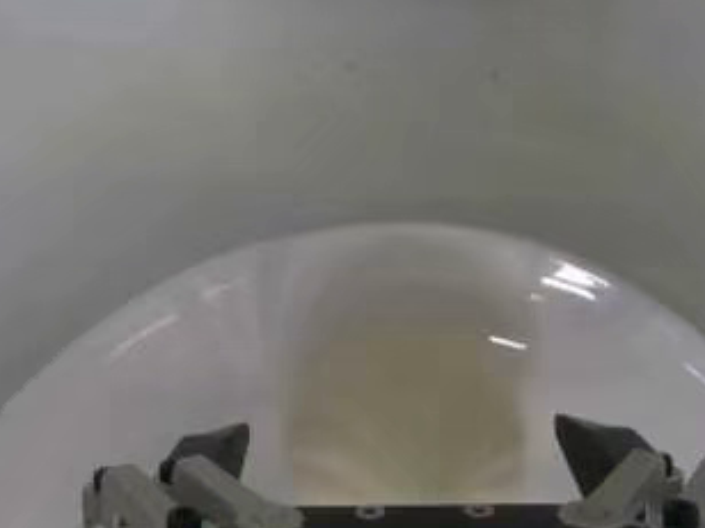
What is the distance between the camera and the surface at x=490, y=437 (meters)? Maybe 0.256 meters.
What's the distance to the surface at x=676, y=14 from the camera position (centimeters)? I'd say 27.6 centimeters.
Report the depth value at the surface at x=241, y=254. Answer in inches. 9.1 inches from the camera.
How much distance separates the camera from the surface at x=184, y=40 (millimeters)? Somewhere near 257 millimeters.
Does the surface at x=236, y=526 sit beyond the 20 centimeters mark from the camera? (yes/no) No
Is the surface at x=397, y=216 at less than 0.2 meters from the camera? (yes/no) No
